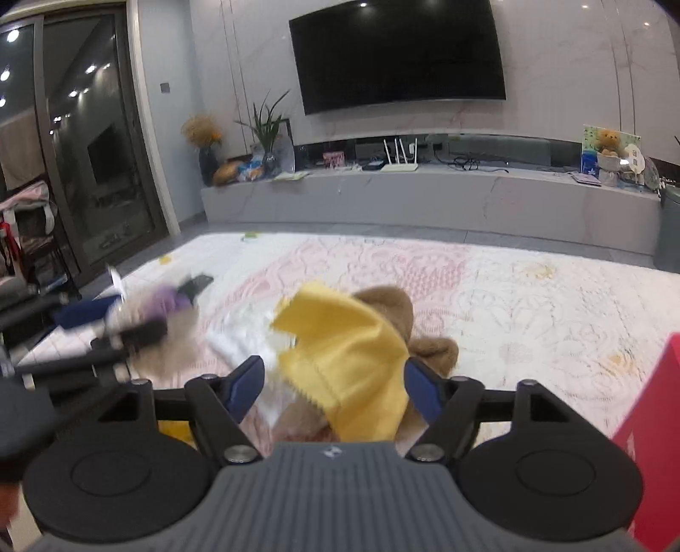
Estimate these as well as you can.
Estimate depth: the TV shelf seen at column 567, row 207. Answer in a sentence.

The estimated depth of the TV shelf seen at column 567, row 207 from the camera is 118cm.

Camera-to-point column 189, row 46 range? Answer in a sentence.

The picture puts point column 189, row 46 at a depth of 190cm.

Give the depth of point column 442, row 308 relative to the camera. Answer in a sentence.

From the lens, point column 442, row 308 is about 33cm away.

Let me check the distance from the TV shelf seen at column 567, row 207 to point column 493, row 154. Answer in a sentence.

The estimated distance from point column 493, row 154 to the TV shelf seen at column 567, row 207 is 51cm.

